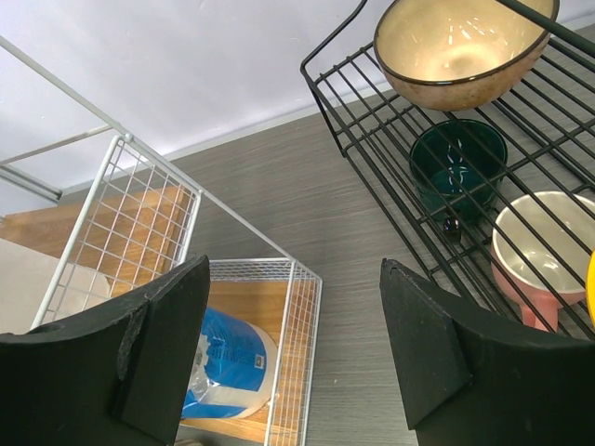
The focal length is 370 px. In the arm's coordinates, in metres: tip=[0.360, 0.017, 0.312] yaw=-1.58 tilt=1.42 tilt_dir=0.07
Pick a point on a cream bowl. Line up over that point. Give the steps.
Cream bowl: pixel (451, 55)
Going straight down, the gripper lands at: (423, 367)
Error right in the picture ≈ 0.094 m
Error up in the picture ≈ 0.239 m
Picture right, in the arm's axes = (cos(yaw), sin(yaw)) = (cos(-1.58), sin(-1.58)) = (-0.009, -1.000)
Picture up, in the arm's axes = (-sin(yaw), cos(yaw)) = (1.000, -0.009)
Move = error right × picture right + error up × picture up = 0.094 × (-0.009, -1.000) + 0.239 × (1.000, -0.009) = (0.238, -0.096) m
Target = tip + move = (0.360, 0.017) + (0.238, -0.096) = (0.598, -0.079) m
Distance to move = √(0.238² + (-0.096)²) = 0.257 m
Already lined up (within 0.02 m)? 0.257 ≥ 0.02, so no
